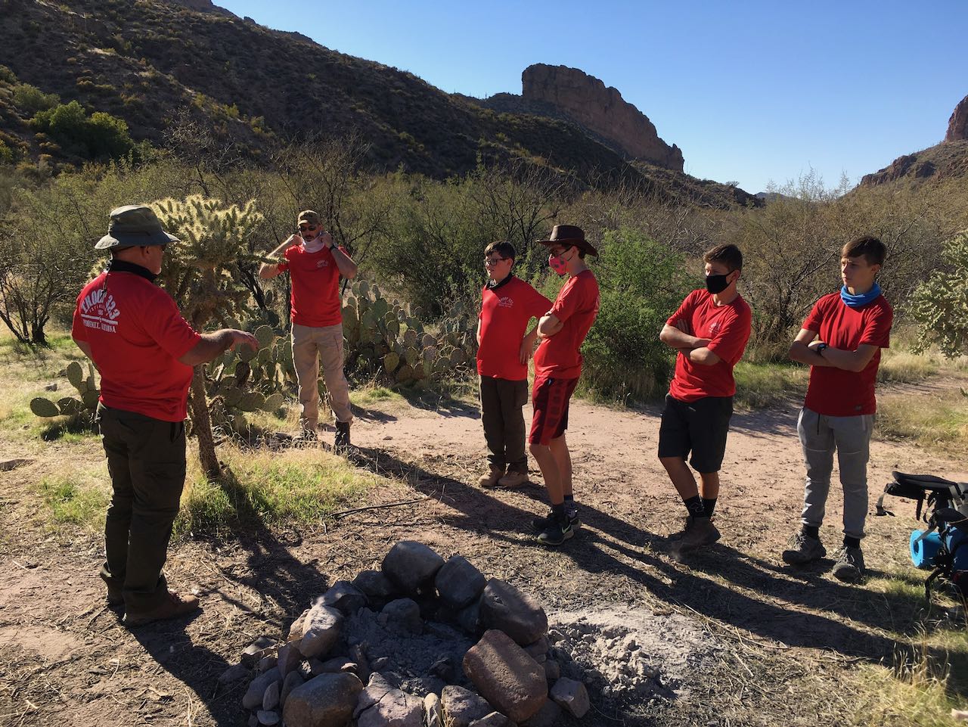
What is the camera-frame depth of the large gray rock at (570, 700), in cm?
254.5
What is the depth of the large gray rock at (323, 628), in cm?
263.9
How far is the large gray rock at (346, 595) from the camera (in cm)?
291.8
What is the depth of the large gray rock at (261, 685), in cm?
254.3
